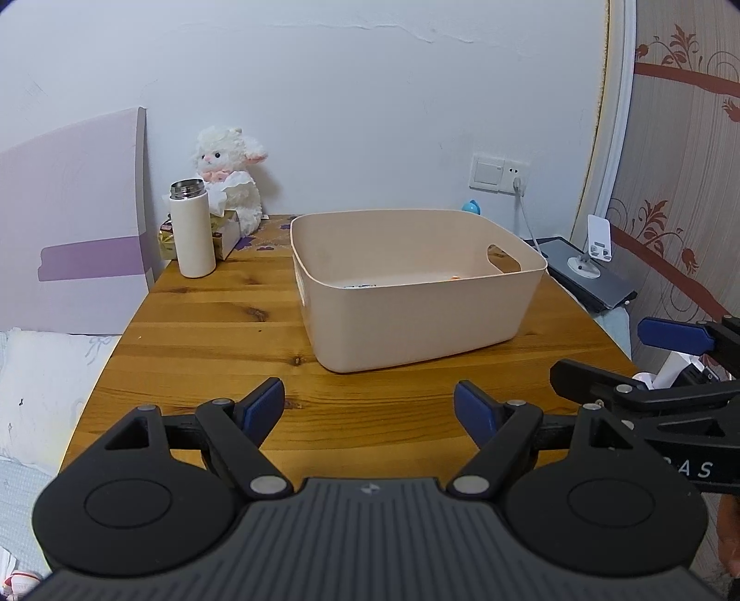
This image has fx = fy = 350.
Q: Distance of the white thermos located at (191, 231) from the lens? Roughly is fine.
A: 0.48 metres
Q: Find the depth of the tissue box located at (227, 231). Roughly is fine.
A: 0.58 metres
Q: For this image, is the plush lamb located at (231, 176) less than 0.3 metres away from the camera? Yes or no?
A: No
Q: How far is the plush lamb located at (231, 176) from the wooden table located at (208, 333)? Roughly is fine.
A: 0.35 metres
Q: Is it more than 0.5 metres from the camera to the beige plastic bin located at (416, 319)? Yes or no?
A: No
Q: I'm wondering how far the tissue box located at (227, 231) is from the beige plastic bin located at (416, 319). Roughly is fine.
A: 0.42 metres
